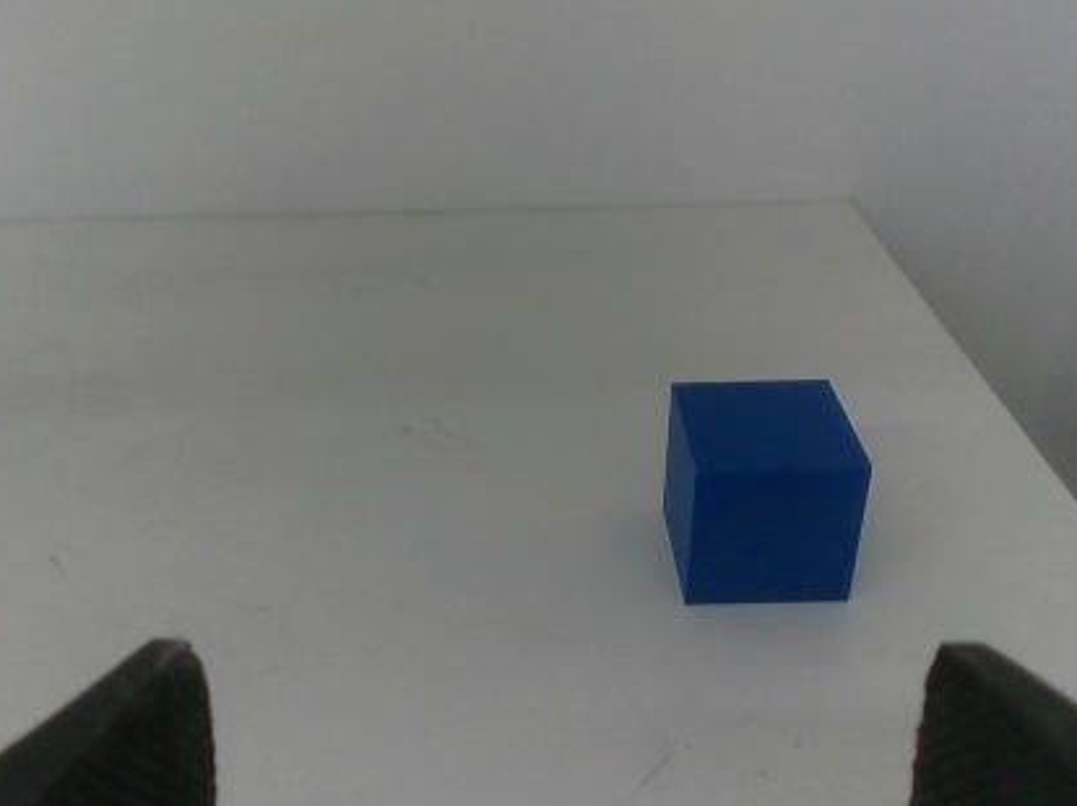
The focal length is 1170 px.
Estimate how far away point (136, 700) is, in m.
0.099
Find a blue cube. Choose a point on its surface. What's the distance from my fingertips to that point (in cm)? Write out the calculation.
Where the fingertips would meet: pixel (573, 716), depth ~ 11.9 cm
Blue cube: pixel (771, 469), depth ~ 33.9 cm
Forward = object depth - fingertip depth = 33.9 - 11.9 = 22.0 cm
Right of the fingertips ~ 6.9 cm
Down from the fingertips ~ -1.2 cm
Distance = sqrt(forward**2 + right**2 + down**2) = sqrt(22.0**2 + 6.9**2 + (-1.2)**2) = 23.1 cm
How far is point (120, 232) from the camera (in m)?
0.615
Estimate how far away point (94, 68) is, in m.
0.598
